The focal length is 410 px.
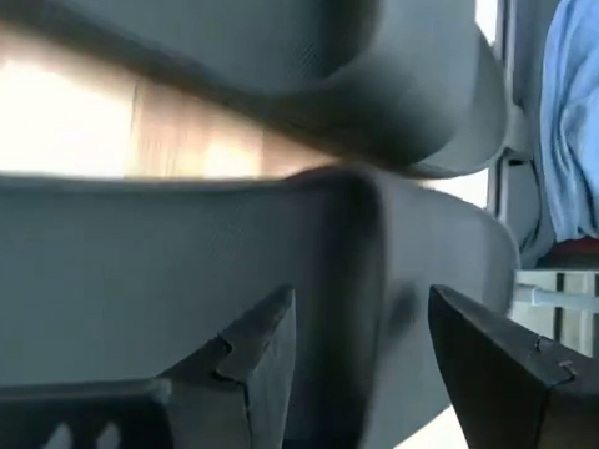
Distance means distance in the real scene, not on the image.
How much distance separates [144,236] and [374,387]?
0.082 m

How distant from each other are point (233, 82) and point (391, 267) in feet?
0.251

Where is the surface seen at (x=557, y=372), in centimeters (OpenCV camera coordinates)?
(3.9, 2.3, 5.8)

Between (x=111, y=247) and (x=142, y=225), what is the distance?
1.1cm

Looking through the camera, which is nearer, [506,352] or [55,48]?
[506,352]

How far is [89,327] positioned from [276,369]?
0.072m

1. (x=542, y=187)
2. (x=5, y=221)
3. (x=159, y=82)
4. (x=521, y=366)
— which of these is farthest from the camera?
(x=542, y=187)

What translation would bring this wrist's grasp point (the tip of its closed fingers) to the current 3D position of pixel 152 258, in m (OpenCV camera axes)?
(-0.063, -0.009, 0.021)

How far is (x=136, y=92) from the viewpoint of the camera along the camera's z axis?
0.451 feet

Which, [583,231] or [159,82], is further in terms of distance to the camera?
[583,231]

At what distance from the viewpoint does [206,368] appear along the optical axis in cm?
6.4

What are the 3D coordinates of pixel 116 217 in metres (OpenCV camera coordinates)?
(-0.055, -0.002, 0.125)

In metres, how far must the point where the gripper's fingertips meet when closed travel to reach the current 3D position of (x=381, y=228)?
0.020

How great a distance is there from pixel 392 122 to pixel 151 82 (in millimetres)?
84

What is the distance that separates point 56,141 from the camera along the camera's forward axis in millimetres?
127

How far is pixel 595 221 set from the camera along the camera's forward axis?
58.7 centimetres

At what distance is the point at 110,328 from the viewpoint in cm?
12.4

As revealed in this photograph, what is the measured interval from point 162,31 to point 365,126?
7.1 centimetres

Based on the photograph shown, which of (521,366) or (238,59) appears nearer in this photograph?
(521,366)

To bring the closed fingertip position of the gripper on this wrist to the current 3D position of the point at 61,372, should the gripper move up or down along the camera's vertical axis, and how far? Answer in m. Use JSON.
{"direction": "down", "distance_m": 0.022}

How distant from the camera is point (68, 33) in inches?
4.68

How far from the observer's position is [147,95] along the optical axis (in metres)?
0.139

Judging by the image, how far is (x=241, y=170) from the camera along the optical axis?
156 mm

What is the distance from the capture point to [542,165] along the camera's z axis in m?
0.552

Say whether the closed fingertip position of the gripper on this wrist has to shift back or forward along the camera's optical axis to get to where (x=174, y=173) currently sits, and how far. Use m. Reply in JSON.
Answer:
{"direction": "forward", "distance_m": 0.035}

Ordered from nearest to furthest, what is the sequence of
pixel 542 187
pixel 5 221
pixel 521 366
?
pixel 521 366 → pixel 5 221 → pixel 542 187

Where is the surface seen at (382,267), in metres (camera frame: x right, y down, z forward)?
(0.022, 0.011, 0.104)
